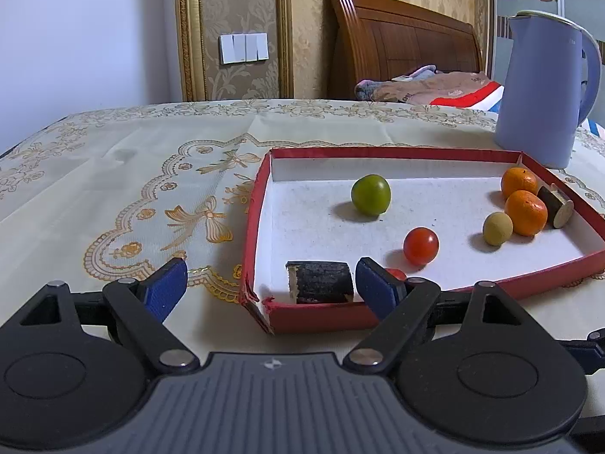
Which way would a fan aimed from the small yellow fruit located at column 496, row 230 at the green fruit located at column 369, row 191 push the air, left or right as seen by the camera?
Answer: left
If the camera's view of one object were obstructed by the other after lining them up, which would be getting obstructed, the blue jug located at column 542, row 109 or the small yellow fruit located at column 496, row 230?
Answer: the blue jug
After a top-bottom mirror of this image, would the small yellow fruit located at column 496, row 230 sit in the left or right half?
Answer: right
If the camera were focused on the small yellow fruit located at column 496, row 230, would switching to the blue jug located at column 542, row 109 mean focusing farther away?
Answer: yes
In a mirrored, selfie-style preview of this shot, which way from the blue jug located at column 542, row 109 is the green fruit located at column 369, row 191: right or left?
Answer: right
